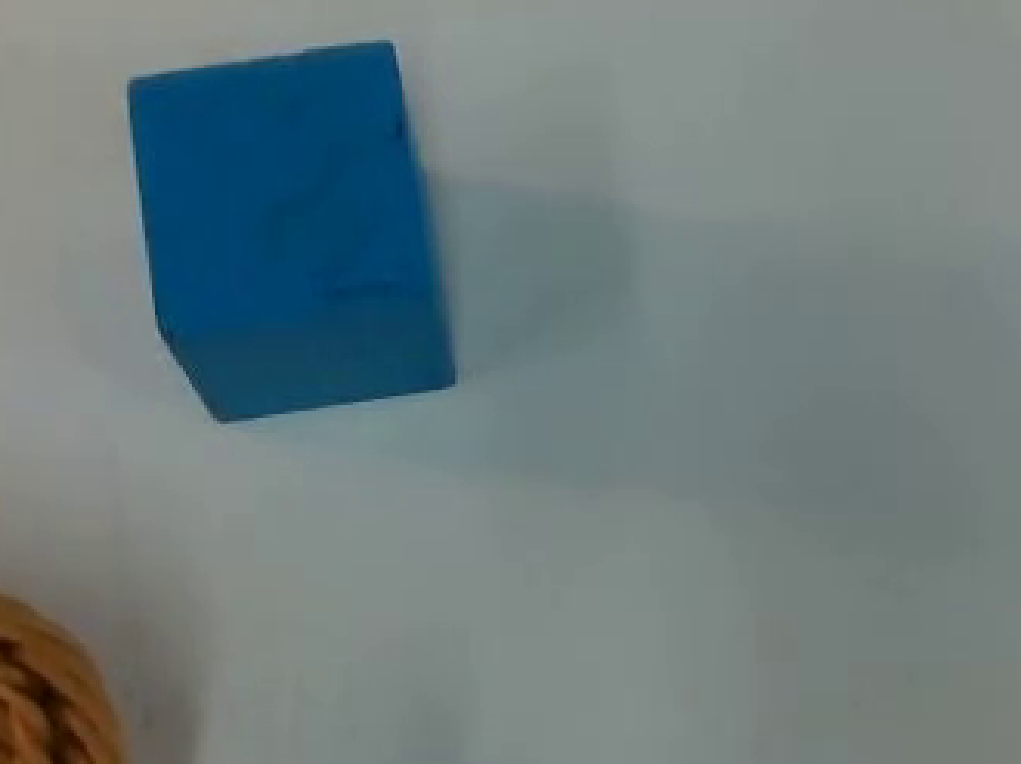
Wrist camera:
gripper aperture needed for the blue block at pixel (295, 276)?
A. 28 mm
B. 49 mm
B
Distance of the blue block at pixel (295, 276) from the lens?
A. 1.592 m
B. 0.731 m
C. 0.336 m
C
